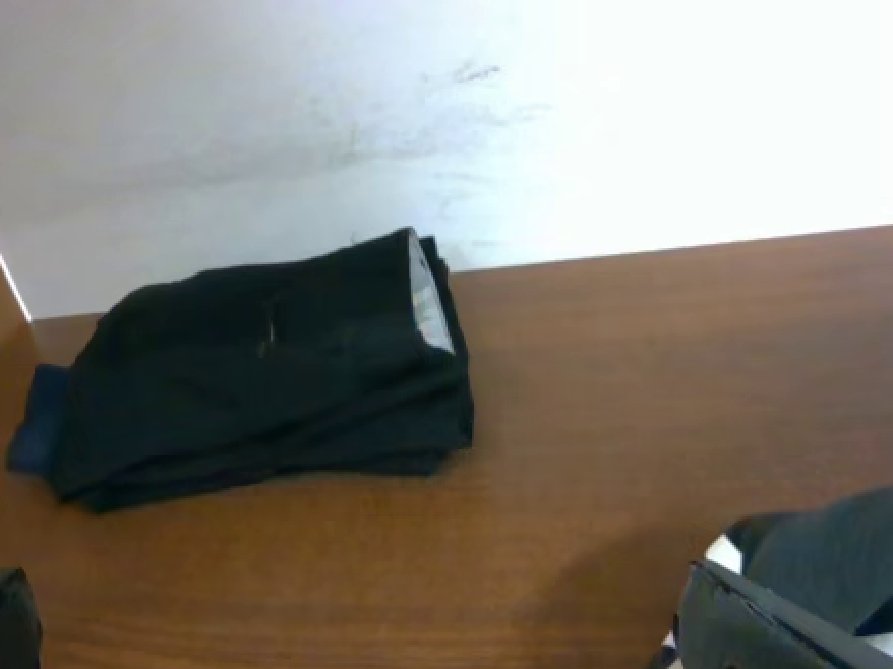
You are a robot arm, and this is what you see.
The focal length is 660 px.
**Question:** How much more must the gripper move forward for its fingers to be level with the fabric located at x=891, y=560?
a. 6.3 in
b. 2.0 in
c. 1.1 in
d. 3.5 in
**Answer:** d

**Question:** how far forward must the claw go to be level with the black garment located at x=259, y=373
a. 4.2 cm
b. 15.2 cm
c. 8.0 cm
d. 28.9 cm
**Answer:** d

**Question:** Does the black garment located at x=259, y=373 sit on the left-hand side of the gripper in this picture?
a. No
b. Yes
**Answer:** b

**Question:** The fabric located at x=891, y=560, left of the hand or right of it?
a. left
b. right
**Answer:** b

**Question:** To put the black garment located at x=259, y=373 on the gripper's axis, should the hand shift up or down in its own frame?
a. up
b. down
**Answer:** b

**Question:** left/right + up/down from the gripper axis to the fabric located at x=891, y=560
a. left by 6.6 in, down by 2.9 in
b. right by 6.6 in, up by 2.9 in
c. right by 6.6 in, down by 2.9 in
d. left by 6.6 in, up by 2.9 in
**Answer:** c

